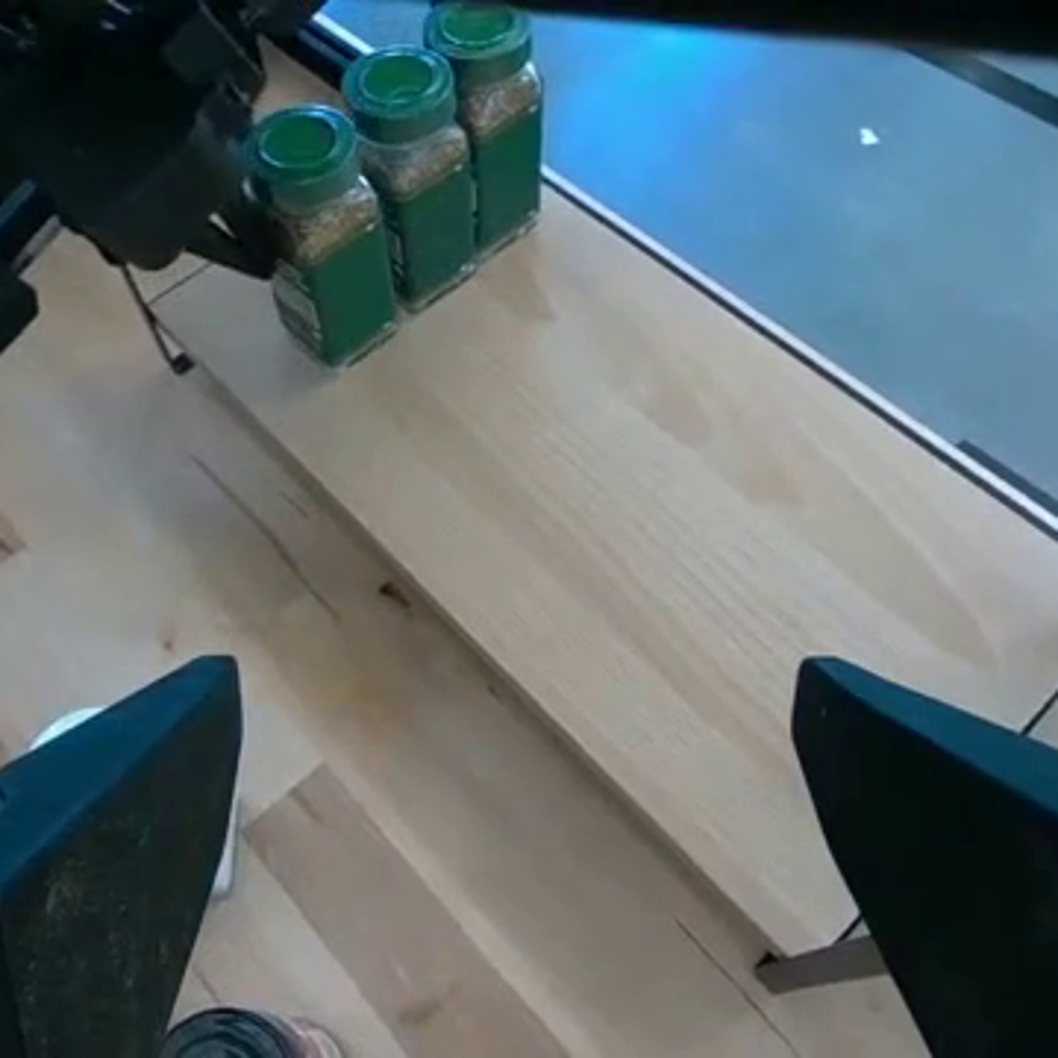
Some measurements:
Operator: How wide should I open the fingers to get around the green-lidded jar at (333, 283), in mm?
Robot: ~44 millimetres
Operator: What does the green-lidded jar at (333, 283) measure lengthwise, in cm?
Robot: ~11.3 centimetres
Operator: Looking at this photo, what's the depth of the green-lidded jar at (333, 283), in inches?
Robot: ~15.7 inches
